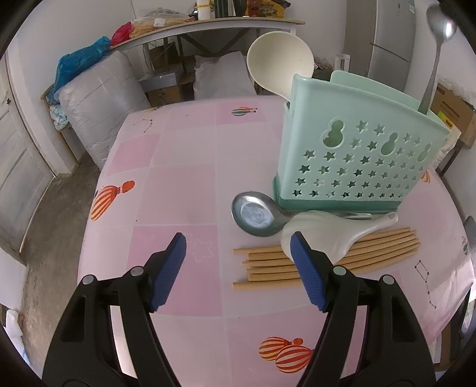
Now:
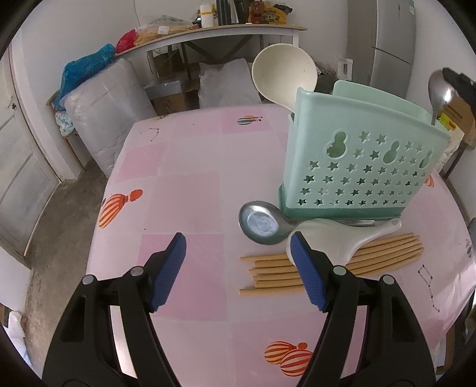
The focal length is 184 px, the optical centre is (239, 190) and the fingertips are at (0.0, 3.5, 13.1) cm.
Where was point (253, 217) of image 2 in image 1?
[247, 208]
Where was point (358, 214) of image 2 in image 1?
[355, 207]
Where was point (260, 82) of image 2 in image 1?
[255, 69]
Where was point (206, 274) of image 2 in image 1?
[199, 267]
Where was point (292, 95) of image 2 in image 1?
[288, 83]
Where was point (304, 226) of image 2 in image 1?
[299, 218]
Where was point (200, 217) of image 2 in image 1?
[193, 208]
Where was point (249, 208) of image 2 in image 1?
[242, 199]
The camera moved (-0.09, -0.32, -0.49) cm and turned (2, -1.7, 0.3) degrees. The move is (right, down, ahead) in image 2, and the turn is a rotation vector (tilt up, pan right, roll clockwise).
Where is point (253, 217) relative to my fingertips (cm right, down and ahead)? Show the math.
Same point in image 1: (247, 208)
Lens distortion: small
Without the rotation = (247, 208) rotated by (-2, 1.7, -0.3) degrees = (253, 214)
Parallax in y = 214 - 217 = -3 px, too small to triangulate
Estimated depth: about 15.7 cm
Right of the camera = (x - centre x) * depth / focal length = (253 - 239) * 15.7 / 184 = 1.2 cm
Down from the camera = (y - centre y) * depth / focal length = (217 - 190) * 15.7 / 184 = 2.3 cm
Offset = (right, down, depth) - fingertips = (1.2, 2.3, 15.7) - (0.0, 3.5, 13.1) = (1.2, -1.2, 2.6) cm
Between the fingers? no
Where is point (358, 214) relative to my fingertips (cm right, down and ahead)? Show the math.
Same point in image 1: (355, 207)
Lens distortion: too large to triangulate
Estimated depth: about 17.6 cm
Right of the camera: about 13.6 cm
Down from the camera: about 2.8 cm
Offset = (right, down, depth) - fingertips = (13.6, 2.8, 17.6) - (0.0, 3.5, 13.1) = (13.6, -0.7, 4.5) cm
Between the fingers? no
